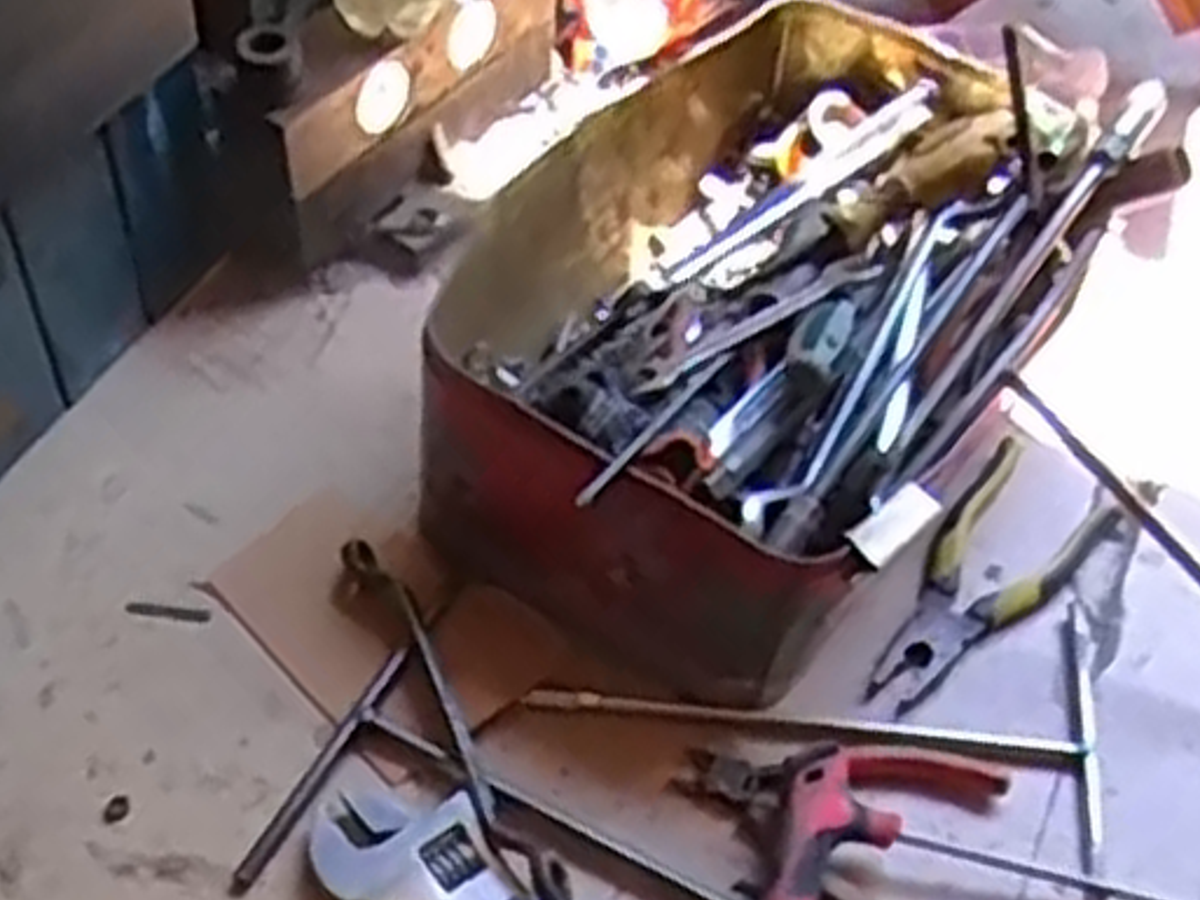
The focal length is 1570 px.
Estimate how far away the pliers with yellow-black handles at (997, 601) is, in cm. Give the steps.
Endpoints: (1017, 437), (889, 716)
Real size ≈ 16.2 cm
Size in pixels = sqrt((1017 - 889)^2 + (716 - 437)^2) = 307 px
Depth = focal length * real size / size in pixels = 1570 * 16.2 / 307 = 82.8 cm
